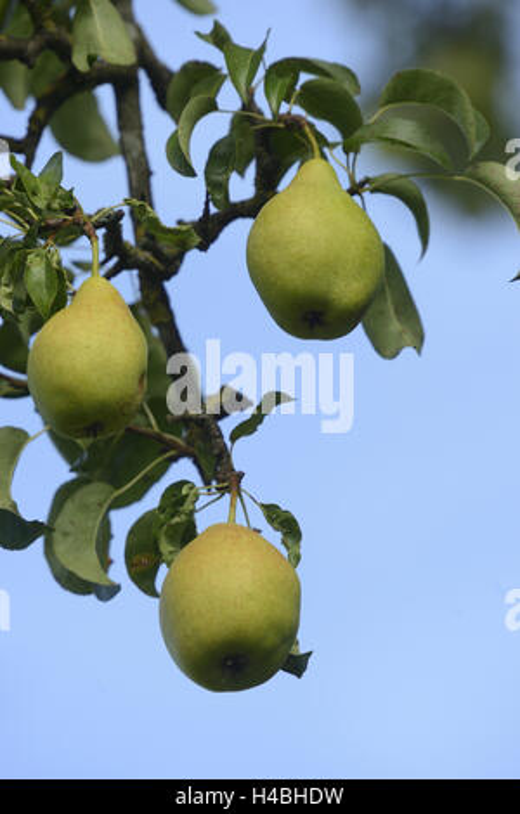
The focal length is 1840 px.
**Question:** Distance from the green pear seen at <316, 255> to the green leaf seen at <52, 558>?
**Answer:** 9.9 inches.

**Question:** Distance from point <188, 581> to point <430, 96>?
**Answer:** 11.3 inches.

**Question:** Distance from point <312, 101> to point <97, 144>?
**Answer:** 13.4 inches.

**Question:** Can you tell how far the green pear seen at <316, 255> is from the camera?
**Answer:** 33.2 inches.

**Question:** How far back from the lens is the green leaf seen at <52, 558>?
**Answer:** 39.0 inches.

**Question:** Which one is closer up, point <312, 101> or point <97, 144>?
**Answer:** Point <312, 101>.

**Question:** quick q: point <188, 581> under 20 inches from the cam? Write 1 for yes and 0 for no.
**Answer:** 0

